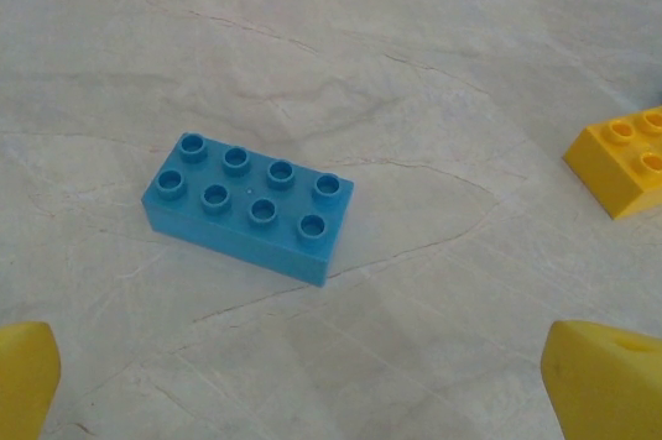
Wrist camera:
Sideways move to line up with the yellow brick at (644, 157), please.
Answer:
12.2 centimetres to the right
Would you need to slide right to line up with the blue eight-stud brick at (249, 207)? Reply YES or NO.
Answer:
NO
How far does the arm still need to advance before the fingertips are even with the yellow brick at (644, 157)?
Answer:
8.5 centimetres
What depth would a depth sensor at the camera report for the blue eight-stud brick at (249, 207)?
Answer:
15.3 centimetres
